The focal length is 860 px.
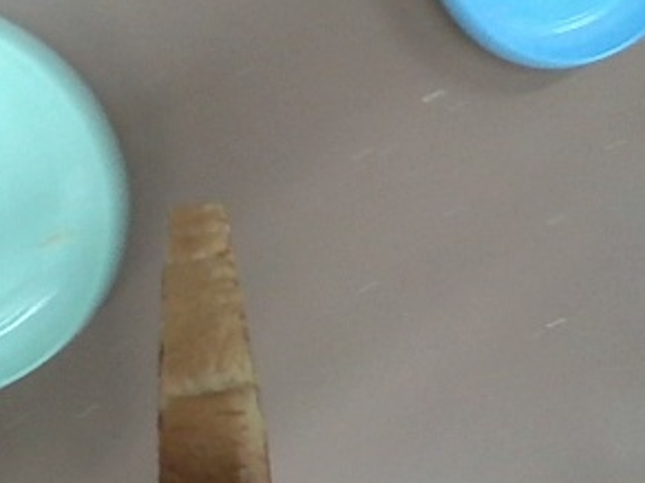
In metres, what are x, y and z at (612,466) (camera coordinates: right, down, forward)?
(0.225, 0.175, 0.661)

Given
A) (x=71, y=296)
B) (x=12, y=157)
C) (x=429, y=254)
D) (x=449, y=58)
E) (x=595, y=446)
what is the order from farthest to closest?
(x=595, y=446) > (x=429, y=254) > (x=449, y=58) > (x=71, y=296) > (x=12, y=157)

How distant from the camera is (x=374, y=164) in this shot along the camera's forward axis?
1.675ft

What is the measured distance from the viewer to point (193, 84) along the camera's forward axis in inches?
18.03

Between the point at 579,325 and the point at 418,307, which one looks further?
the point at 579,325

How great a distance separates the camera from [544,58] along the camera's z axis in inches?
20.09

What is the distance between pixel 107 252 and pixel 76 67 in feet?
0.319

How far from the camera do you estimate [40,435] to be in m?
0.481

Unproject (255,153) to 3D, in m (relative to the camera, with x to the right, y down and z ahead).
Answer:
(-0.038, -0.048, 0.482)

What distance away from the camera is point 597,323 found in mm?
610

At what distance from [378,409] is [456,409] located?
59mm

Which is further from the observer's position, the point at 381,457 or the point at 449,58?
the point at 381,457

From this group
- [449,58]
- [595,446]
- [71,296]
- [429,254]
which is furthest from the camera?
[595,446]

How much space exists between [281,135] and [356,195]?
2.37 inches

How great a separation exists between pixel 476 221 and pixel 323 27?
6.22 inches

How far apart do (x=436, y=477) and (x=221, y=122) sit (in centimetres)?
29.8

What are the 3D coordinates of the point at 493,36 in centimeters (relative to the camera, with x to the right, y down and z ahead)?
(9.4, -11.2, 49.2)

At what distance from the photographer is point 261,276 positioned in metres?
0.504

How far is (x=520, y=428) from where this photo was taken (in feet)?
2.012

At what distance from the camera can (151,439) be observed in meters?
0.508

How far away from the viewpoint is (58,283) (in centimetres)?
45.3

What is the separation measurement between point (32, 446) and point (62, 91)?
20.5 centimetres

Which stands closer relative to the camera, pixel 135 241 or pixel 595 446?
pixel 135 241
